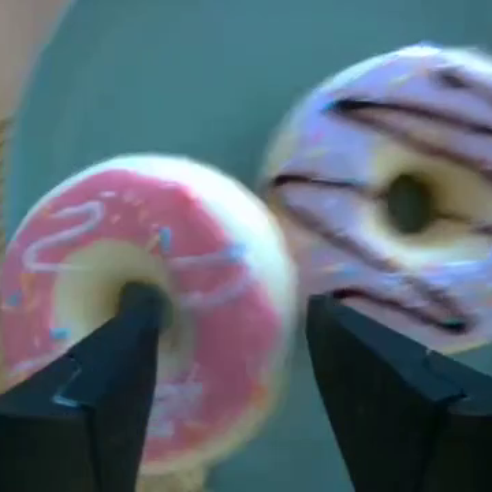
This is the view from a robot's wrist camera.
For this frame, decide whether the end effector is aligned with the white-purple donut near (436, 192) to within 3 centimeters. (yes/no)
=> no
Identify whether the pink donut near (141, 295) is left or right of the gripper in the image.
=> left
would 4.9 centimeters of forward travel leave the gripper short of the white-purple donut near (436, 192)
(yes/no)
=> no
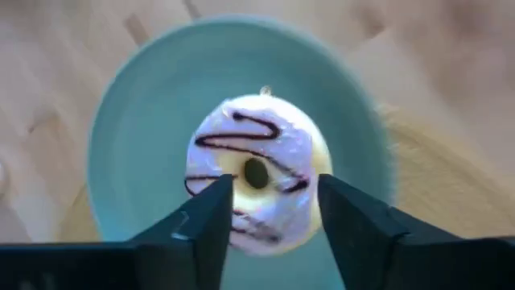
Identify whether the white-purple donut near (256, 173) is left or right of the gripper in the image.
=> left
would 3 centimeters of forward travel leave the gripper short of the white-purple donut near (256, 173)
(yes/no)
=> no
